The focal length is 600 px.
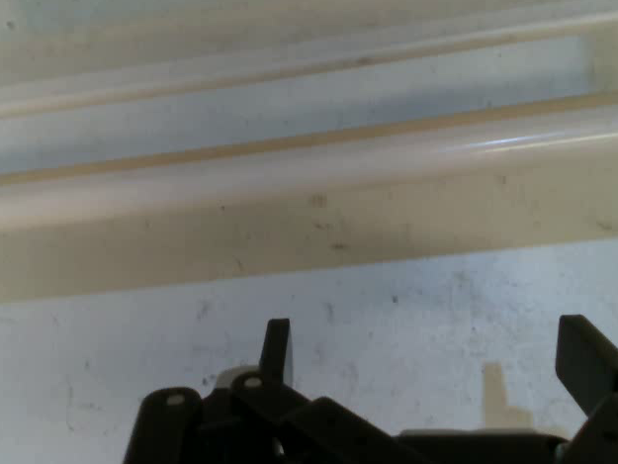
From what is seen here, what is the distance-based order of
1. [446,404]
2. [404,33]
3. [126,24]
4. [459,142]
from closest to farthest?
[404,33], [459,142], [446,404], [126,24]

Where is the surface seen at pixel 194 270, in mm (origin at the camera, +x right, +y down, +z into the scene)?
(-56, 19, 293)

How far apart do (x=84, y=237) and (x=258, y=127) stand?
0.10m

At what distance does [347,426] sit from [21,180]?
0.610 feet

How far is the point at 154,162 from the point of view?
0.756 ft

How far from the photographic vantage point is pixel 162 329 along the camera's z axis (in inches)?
11.30

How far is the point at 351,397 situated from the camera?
0.27 meters

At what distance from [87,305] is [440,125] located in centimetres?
19.2

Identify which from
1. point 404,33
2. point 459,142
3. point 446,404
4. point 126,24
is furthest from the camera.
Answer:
point 126,24

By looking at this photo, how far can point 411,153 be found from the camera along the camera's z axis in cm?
20.8

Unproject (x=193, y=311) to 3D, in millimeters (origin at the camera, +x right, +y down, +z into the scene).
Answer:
(-55, 38, 287)

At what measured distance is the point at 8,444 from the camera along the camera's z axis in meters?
0.28

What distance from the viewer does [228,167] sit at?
22.2 cm

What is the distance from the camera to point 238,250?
0.958 feet

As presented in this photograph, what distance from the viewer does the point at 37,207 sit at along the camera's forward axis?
0.769ft

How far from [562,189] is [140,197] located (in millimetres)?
186

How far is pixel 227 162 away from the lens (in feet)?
0.73

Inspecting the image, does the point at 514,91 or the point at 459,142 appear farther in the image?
the point at 514,91

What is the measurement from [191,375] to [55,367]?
2.67 inches

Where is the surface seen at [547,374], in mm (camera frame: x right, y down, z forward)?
(101, 60, 255)

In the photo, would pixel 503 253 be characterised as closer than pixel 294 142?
No

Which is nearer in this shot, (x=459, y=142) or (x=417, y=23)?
(x=417, y=23)

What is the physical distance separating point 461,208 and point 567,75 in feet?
0.28
